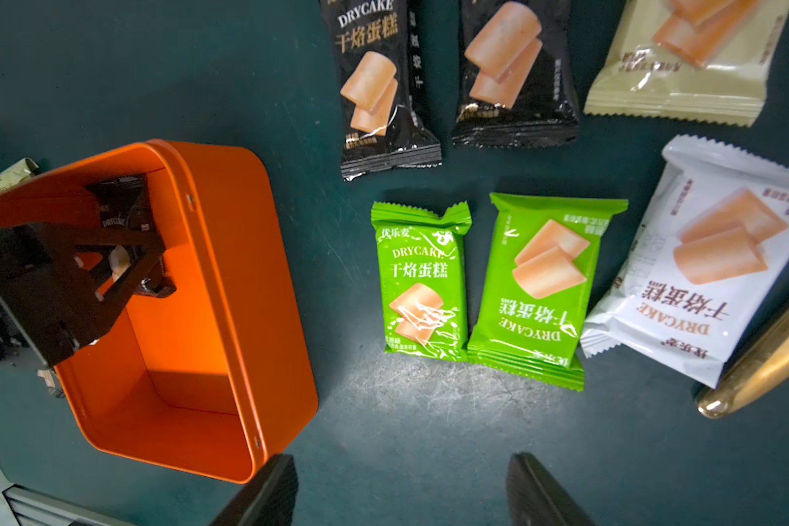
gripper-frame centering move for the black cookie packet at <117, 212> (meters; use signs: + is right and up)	(-0.204, 0.028)
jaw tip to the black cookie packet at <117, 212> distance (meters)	0.271
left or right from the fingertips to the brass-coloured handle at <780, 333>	right
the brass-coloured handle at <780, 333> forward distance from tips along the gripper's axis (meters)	0.051
